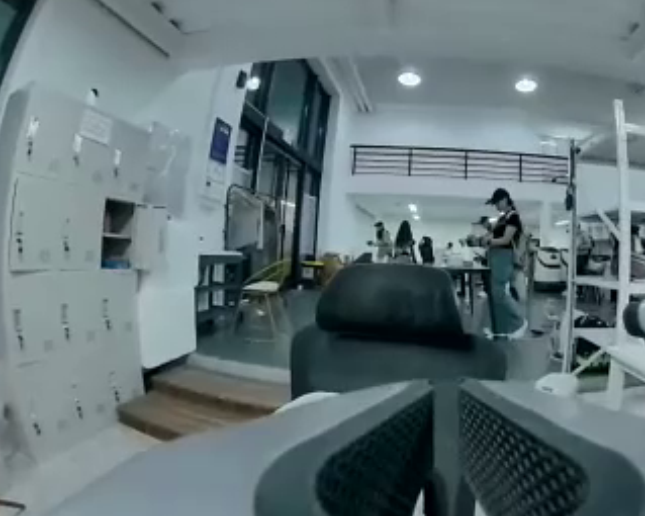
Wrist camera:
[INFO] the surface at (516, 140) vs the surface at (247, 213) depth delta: 102 cm
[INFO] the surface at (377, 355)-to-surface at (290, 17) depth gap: 141 cm
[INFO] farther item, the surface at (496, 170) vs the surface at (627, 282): The surface at (496, 170)
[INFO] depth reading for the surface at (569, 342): 155 cm
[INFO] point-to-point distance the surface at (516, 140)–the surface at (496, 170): 82 cm
